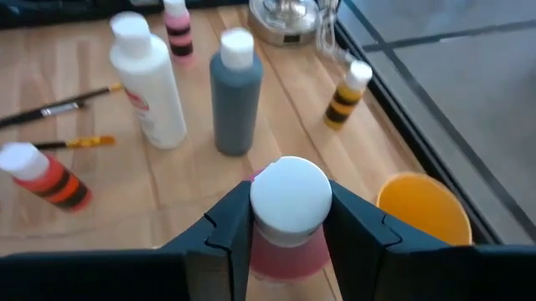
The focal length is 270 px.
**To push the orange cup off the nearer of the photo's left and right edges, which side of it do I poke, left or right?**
Left.

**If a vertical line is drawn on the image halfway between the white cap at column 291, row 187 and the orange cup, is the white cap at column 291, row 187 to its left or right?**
Left.

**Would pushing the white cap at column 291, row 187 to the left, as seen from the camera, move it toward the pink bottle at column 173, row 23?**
Yes.

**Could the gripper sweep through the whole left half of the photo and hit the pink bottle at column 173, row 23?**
Yes.

